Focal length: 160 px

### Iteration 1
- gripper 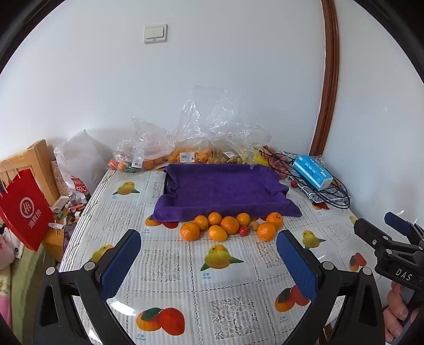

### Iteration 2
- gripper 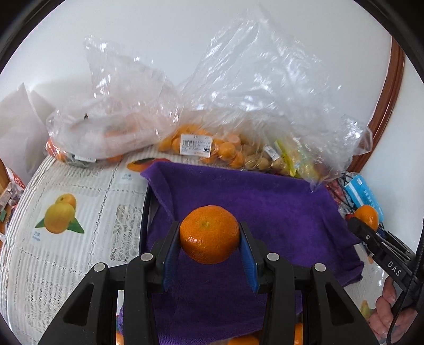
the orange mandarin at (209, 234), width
3.9 cm
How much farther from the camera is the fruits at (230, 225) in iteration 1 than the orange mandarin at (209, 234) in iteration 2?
24.4 cm
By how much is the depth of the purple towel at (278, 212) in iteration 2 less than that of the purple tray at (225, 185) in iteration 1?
25.1 cm
